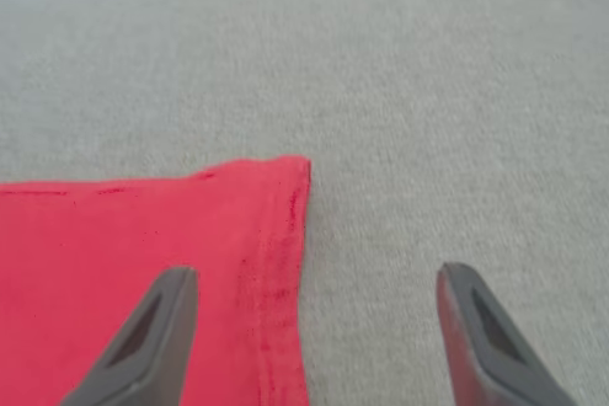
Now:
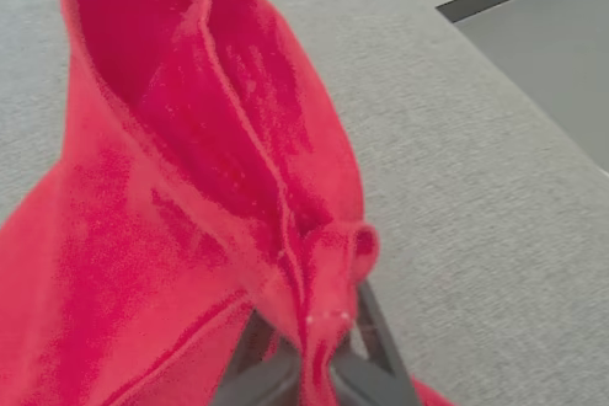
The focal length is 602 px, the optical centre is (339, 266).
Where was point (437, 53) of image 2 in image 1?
out of view
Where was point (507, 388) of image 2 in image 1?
out of view
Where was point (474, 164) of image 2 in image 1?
out of view
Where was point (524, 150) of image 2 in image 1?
out of view
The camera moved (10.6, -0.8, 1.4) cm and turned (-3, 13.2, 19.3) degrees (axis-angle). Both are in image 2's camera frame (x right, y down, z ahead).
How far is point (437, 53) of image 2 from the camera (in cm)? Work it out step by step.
In image 1: out of view, so can't triangulate
Depth by eye ~ 32.3 cm
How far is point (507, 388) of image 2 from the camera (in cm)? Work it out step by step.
In image 1: out of view, so can't triangulate
Depth by eye ~ 21.8 cm
